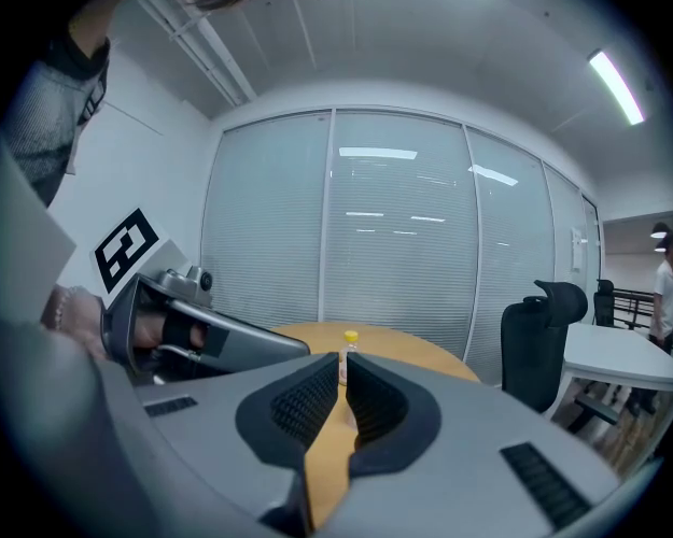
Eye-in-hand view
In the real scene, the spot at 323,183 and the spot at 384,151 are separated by 51.9 cm, point to point.
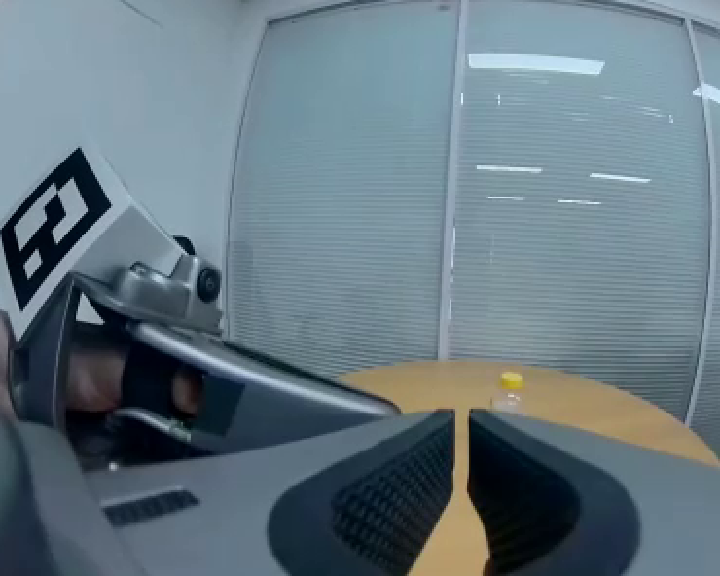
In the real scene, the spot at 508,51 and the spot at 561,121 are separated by 40.2 cm, point to point.
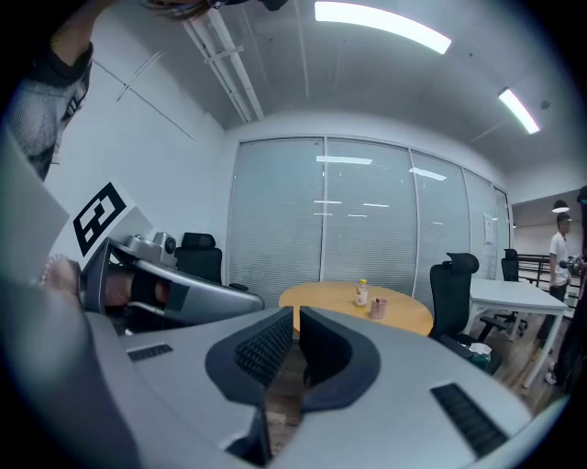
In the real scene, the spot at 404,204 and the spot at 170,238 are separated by 187.4 cm, point to point.
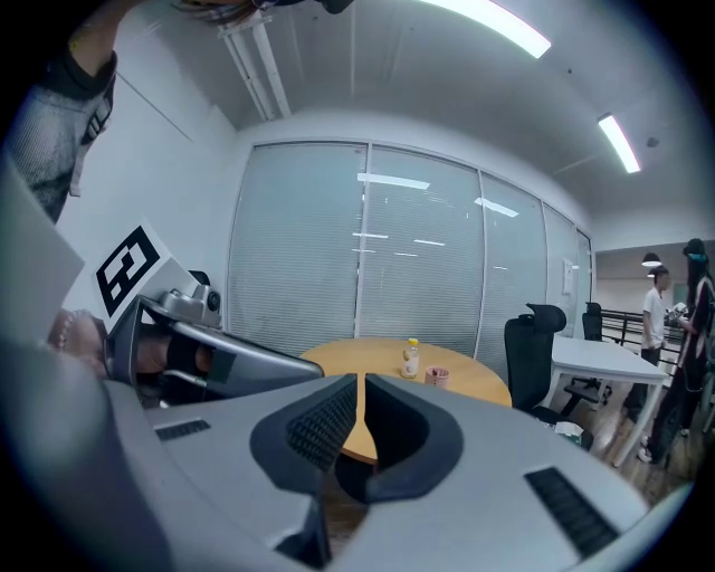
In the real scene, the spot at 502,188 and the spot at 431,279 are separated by 138.3 cm, point to point.
